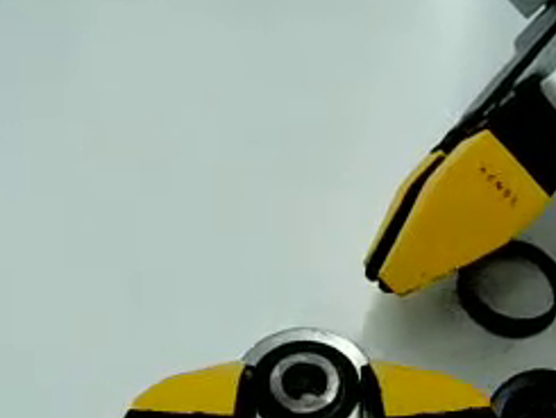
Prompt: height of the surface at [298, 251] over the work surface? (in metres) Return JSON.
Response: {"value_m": 0.000}

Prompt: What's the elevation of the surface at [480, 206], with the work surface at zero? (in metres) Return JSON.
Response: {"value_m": 0.063}

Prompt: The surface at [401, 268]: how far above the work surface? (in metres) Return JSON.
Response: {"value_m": 0.046}

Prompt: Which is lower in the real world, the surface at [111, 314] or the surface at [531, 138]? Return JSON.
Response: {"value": "surface at [111, 314]"}

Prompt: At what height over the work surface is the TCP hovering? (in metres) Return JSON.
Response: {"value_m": 0.033}

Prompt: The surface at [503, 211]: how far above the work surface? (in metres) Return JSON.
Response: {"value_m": 0.062}

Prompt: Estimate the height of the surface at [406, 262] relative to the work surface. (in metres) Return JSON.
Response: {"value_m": 0.048}

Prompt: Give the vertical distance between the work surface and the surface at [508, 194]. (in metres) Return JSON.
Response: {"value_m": 0.066}

